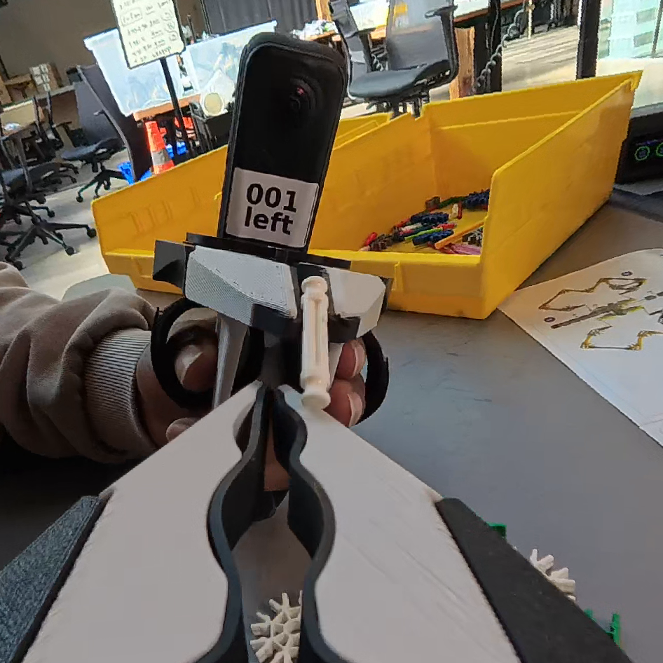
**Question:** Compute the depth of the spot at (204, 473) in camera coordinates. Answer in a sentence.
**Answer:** In camera coordinates, the spot at (204, 473) has a depth of 0.097 meters.

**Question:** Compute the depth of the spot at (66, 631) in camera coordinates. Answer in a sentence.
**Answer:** In camera coordinates, the spot at (66, 631) has a depth of 0.063 meters.

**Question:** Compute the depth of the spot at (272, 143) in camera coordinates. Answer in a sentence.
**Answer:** In camera coordinates, the spot at (272, 143) has a depth of 0.267 meters.

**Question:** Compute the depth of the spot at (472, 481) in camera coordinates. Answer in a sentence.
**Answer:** In camera coordinates, the spot at (472, 481) has a depth of 0.280 meters.

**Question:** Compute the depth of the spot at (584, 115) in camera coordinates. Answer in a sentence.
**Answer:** In camera coordinates, the spot at (584, 115) has a depth of 0.479 meters.

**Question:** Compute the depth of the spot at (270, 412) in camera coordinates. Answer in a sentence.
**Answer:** In camera coordinates, the spot at (270, 412) has a depth of 0.136 meters.

